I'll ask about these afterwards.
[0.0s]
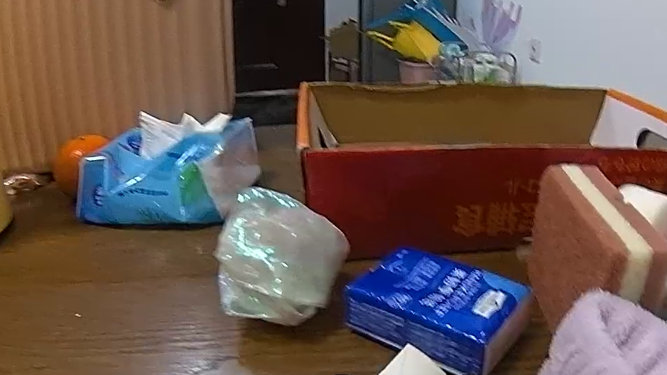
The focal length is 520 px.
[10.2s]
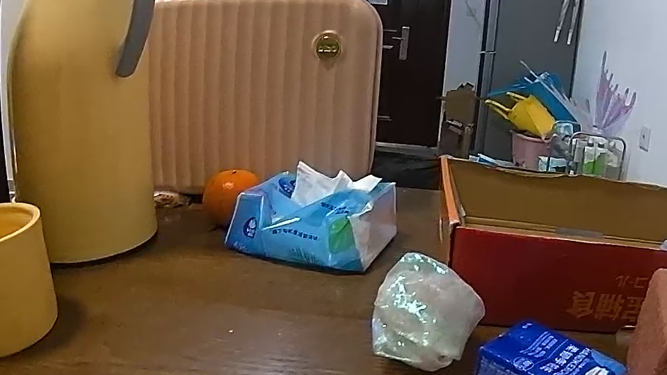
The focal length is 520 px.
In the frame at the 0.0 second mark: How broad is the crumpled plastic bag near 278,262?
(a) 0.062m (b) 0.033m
a

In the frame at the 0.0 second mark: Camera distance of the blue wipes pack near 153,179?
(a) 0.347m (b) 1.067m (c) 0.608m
a

